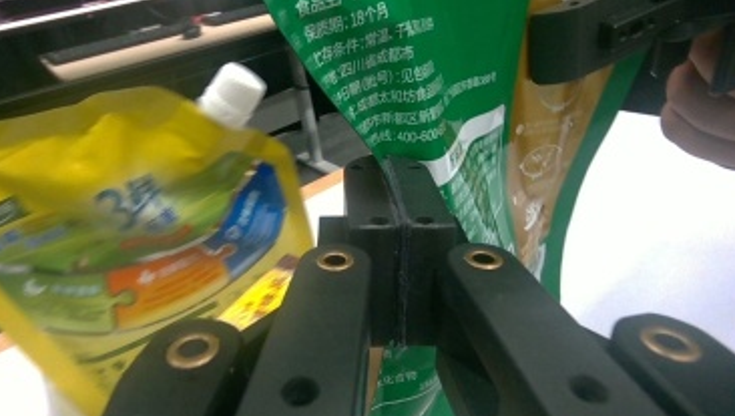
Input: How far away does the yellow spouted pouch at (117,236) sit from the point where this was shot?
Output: 19.5 cm
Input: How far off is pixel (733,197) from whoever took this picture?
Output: 41.8 cm
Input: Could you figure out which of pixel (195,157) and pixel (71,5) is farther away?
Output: Pixel (71,5)
